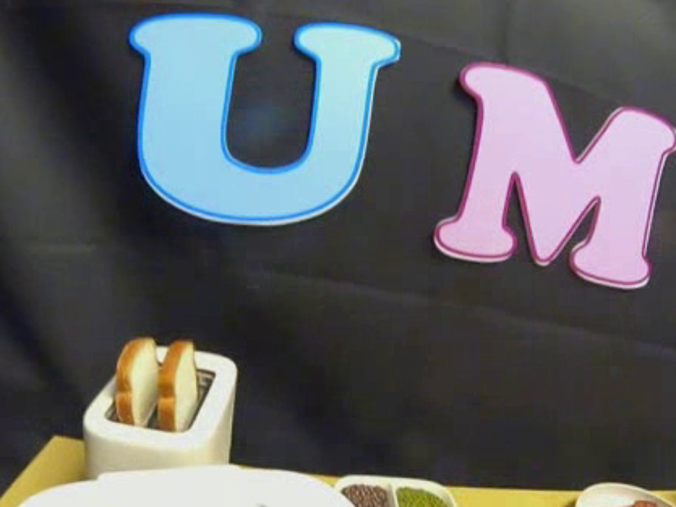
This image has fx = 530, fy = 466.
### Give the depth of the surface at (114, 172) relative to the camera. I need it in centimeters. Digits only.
60.6

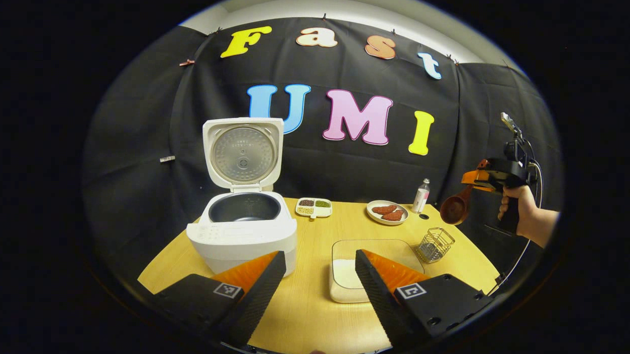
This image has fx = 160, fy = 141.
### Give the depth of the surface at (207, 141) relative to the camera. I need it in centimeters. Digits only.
38.7

